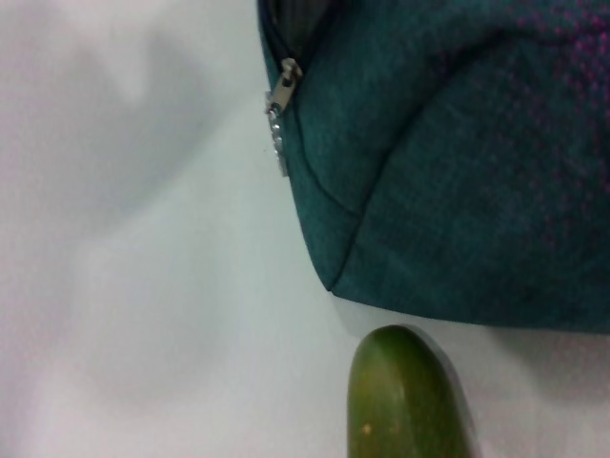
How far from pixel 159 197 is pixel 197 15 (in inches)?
4.02

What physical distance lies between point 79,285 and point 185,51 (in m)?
0.128

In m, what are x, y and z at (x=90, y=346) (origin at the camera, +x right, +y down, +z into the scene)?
(-0.095, 0.050, 0.250)

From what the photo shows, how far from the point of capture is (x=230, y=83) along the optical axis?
0.953 ft

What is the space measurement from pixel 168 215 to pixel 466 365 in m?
0.149

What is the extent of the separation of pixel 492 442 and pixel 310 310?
9.1cm

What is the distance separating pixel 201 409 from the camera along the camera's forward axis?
24.2 centimetres

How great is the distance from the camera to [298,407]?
0.793 ft

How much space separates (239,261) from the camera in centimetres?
26.1

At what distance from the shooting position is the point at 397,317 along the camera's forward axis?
252mm

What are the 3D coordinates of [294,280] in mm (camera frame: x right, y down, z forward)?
(-8, 22, 258)

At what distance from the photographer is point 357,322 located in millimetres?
252

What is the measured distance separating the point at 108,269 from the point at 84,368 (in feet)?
0.143

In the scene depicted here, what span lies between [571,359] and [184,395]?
0.536ft

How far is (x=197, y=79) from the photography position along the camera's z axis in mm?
291

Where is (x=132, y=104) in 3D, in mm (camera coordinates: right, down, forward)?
(-89, -62, 287)

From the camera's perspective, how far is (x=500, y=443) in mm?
237

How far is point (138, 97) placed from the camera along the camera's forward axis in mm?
288
